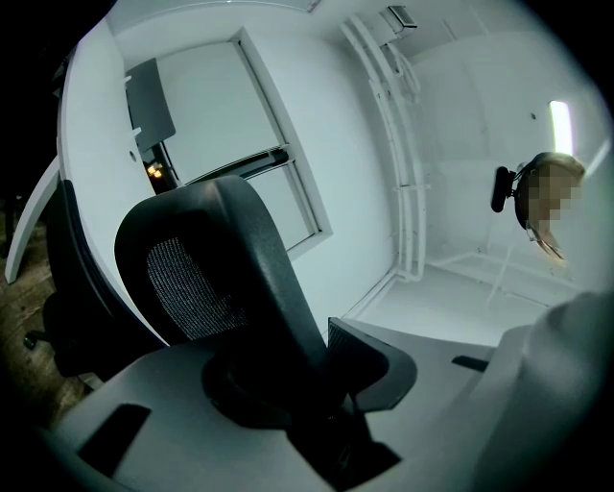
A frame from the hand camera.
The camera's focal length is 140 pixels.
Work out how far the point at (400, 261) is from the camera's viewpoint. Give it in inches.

75.2 in.

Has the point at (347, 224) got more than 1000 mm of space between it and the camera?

Yes.

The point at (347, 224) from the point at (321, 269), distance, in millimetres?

496 mm.

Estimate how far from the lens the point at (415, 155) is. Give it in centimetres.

108.8 cm.

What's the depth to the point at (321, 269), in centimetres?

129.7 cm.

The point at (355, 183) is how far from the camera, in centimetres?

130.1 cm.

